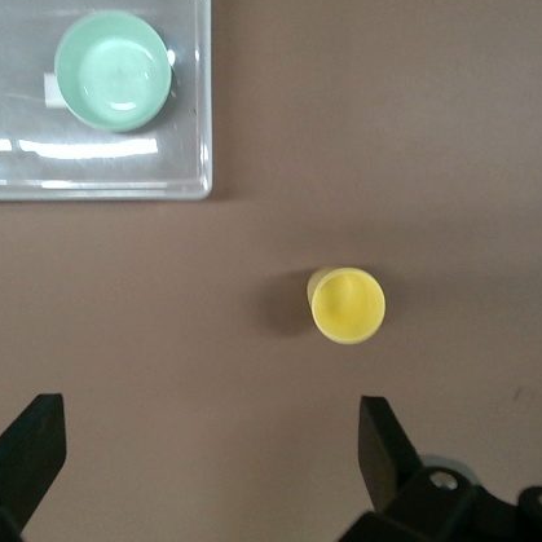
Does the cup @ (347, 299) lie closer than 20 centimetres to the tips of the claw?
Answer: No
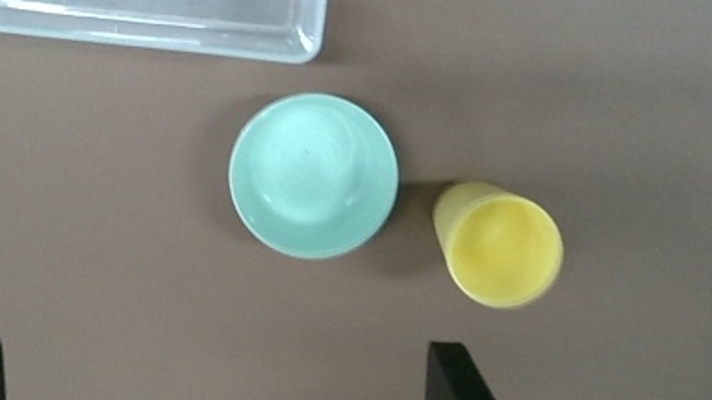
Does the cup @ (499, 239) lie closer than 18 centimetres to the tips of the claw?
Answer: No
